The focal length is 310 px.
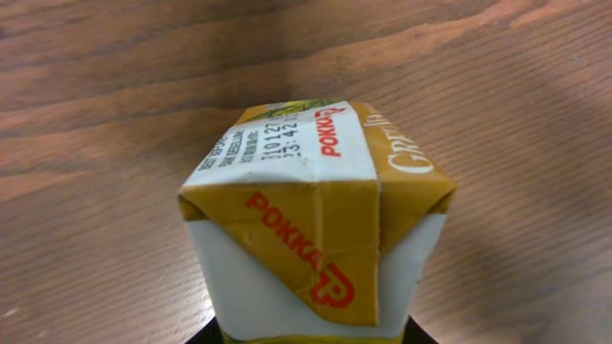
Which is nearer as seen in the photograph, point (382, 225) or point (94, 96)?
point (382, 225)

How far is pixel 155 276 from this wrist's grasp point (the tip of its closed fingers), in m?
0.104

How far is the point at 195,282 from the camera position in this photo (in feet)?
0.534

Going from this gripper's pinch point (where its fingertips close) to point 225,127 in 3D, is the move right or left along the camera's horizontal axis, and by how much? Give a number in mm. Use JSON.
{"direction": "left", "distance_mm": 41}

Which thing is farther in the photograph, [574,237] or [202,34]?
[574,237]

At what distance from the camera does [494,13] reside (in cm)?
17.4

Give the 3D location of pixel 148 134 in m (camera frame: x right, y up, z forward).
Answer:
(-0.080, 0.019, 0.154)

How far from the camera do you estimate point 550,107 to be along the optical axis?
0.600 feet

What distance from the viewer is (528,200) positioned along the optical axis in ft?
0.610

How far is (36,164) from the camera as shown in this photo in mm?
148

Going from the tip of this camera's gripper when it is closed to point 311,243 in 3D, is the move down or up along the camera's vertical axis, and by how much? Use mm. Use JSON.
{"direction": "up", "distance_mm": 21}

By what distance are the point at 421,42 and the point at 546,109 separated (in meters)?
0.088

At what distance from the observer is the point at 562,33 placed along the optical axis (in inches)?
7.09

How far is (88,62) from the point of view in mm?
148

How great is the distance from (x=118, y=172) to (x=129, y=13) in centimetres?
7.7

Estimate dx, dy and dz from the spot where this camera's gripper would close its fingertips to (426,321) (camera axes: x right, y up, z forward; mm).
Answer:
(71, -55, 88)

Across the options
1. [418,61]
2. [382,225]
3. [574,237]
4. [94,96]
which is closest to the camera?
[382,225]

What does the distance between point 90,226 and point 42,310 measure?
4.8cm

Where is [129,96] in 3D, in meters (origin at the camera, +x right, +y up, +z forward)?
(-0.088, 0.038, 0.152)

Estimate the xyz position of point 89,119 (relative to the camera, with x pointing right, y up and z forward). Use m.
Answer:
(-0.107, 0.026, 0.150)

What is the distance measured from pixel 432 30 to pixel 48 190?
215mm

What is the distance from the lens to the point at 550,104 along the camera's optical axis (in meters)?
0.183

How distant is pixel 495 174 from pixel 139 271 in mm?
205

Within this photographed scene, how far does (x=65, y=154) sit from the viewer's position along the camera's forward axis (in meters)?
0.150

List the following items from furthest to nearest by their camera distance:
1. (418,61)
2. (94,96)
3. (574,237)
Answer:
(574,237), (418,61), (94,96)

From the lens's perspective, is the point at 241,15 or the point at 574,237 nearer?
the point at 241,15

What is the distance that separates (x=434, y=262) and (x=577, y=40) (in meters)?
0.156
